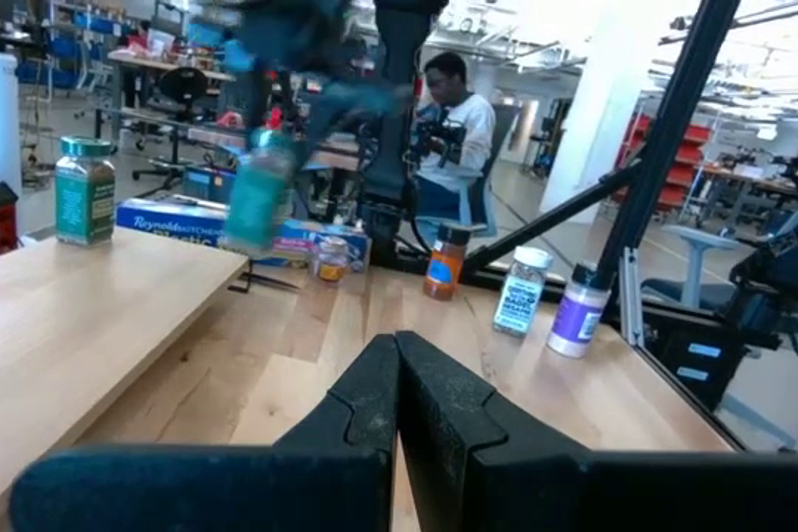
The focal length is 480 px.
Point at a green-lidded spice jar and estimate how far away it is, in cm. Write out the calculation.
Location: (84, 175)
Endpoints: (84, 138), (84, 244)
Size in pixels = 244 - 138 = 106 px
True size ≈ 10.6 cm
Depth = focal length · true size / size in pixels = 480 · 10.6 / 106 = 48.0 cm
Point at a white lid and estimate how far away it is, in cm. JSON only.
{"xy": [535, 257], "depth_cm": 58.2}
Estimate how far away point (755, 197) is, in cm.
388.4
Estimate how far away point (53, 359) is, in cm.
31.5
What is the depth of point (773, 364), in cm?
226.8
